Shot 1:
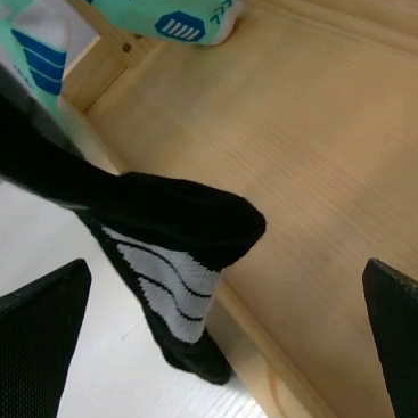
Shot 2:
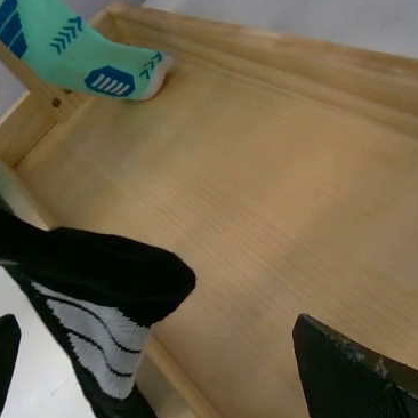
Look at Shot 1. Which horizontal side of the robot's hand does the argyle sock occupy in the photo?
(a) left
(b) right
a
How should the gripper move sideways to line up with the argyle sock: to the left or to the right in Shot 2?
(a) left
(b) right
a
